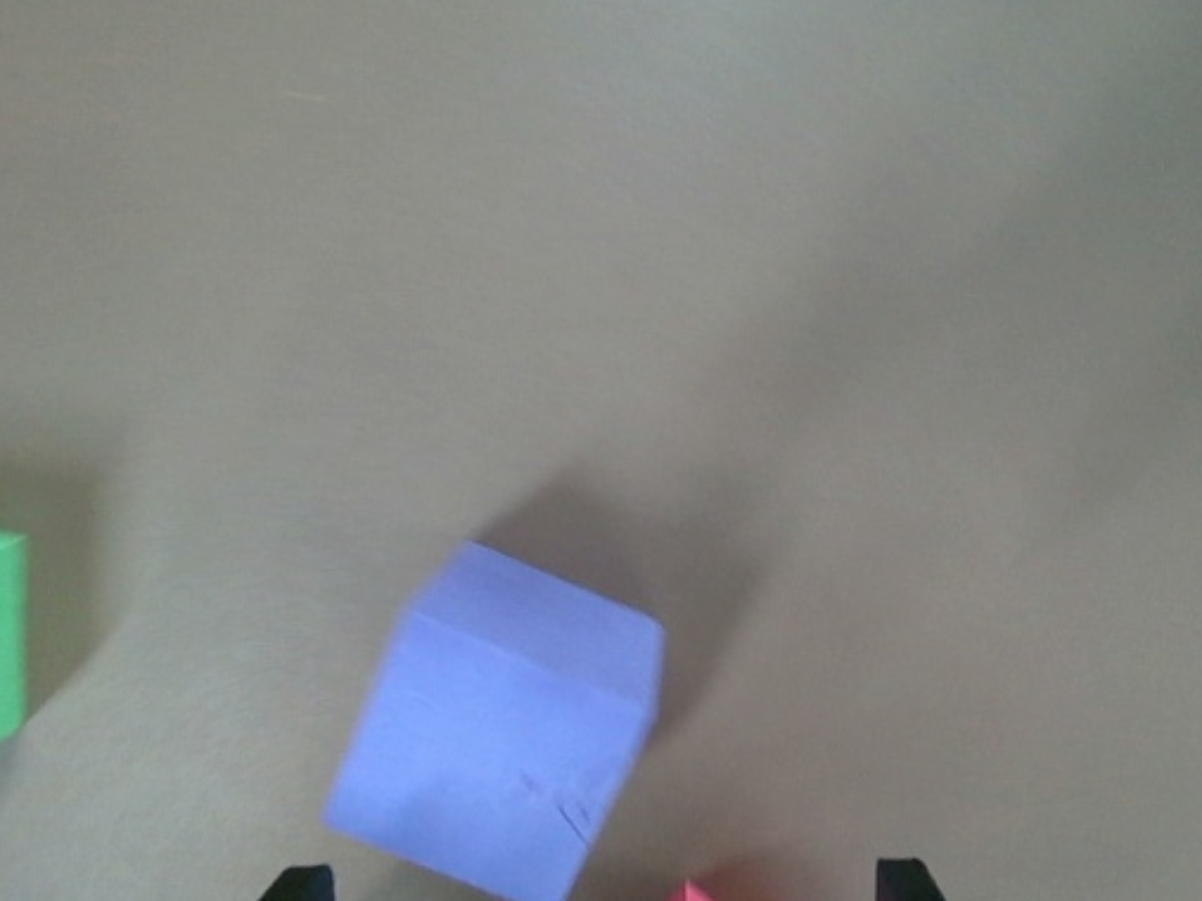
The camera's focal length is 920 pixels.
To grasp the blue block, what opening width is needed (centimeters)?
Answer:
6.1 cm
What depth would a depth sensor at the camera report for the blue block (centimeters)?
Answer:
20.7 cm
